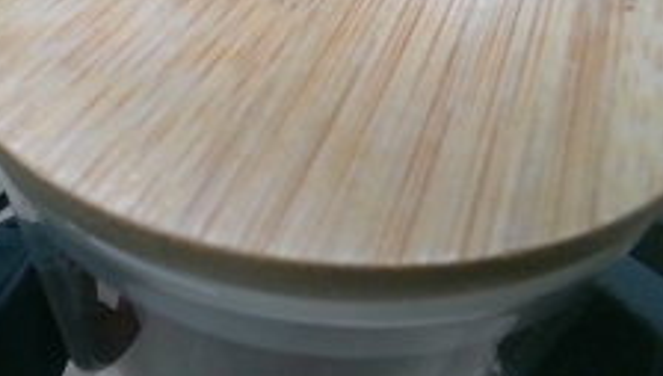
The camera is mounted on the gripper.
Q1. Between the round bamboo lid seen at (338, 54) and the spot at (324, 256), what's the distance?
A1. 23 millimetres

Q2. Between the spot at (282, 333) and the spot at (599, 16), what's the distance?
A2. 46 millimetres

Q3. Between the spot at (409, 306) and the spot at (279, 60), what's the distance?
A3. 26 millimetres

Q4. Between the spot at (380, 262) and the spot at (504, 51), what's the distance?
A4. 29 millimetres

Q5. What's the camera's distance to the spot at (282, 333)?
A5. 52 millimetres

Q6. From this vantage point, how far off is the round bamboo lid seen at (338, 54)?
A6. 62 millimetres

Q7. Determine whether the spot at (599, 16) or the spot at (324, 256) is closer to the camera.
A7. the spot at (324, 256)

